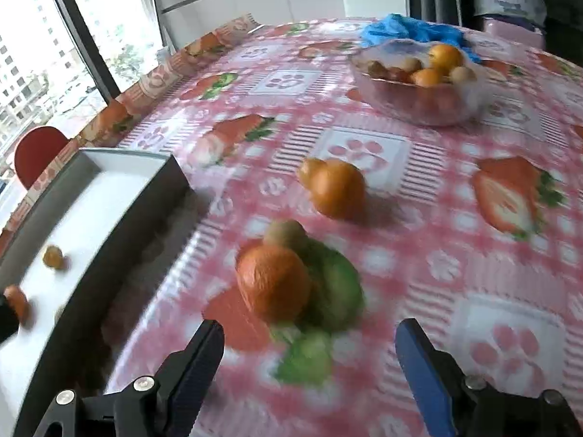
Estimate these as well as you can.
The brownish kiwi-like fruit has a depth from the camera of 16.2 cm.
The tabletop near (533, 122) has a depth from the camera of 20.8 cm.
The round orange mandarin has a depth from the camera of 13.2 cm.
